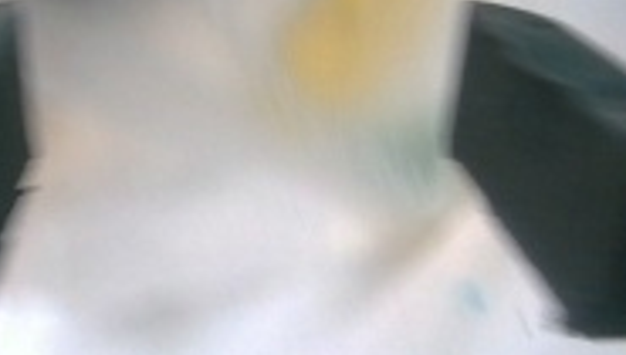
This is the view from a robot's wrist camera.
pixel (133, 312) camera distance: 348 mm
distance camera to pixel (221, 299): 337 mm
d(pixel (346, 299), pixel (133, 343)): 100 mm
